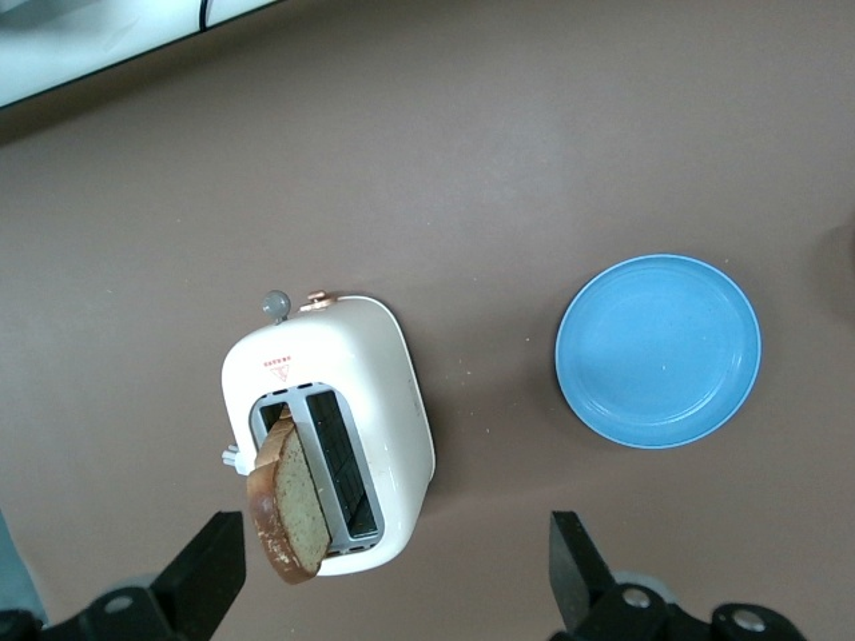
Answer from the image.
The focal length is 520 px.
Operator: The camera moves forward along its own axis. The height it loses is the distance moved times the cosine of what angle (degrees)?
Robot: 12
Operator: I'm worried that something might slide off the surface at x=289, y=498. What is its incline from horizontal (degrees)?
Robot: 87
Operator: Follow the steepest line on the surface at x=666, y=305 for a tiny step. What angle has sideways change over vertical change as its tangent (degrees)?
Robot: 87
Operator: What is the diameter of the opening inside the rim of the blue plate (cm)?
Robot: 19
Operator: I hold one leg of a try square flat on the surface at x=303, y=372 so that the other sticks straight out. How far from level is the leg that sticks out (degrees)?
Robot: 85
